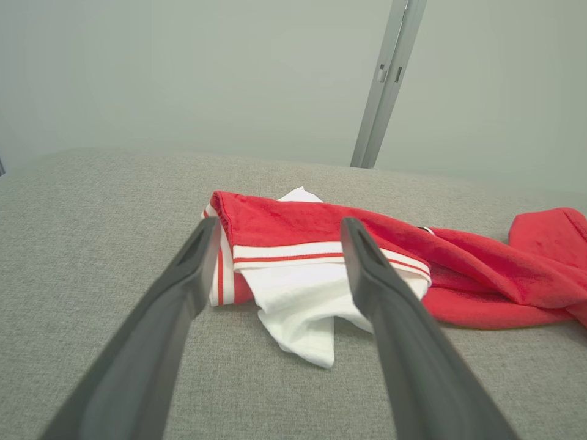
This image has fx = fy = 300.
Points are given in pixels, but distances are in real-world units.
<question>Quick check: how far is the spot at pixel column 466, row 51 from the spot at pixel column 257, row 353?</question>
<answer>Roughly 688 millimetres.</answer>
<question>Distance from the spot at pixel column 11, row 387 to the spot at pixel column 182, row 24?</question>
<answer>Roughly 606 millimetres.</answer>
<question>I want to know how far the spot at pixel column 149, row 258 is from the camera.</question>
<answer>Roughly 243 millimetres.</answer>
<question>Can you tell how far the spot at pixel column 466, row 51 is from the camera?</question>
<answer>Roughly 597 millimetres.</answer>
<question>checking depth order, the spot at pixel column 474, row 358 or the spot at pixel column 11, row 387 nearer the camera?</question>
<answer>The spot at pixel column 11, row 387.</answer>
